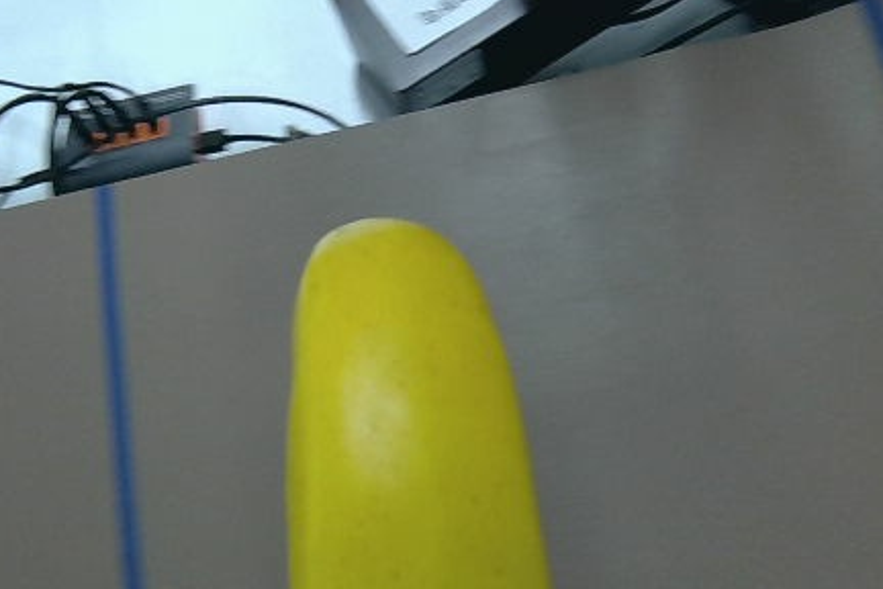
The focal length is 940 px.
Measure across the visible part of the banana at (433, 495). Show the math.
Real size ~ 3.6 cm
Opposite edges: (287, 501), (532, 491)
Size in pixels = sqrt((532 - 287)**2 + (501 - 491)**2) = 245 px
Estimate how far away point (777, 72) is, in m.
0.456
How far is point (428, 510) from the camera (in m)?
0.128
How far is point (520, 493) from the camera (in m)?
0.134
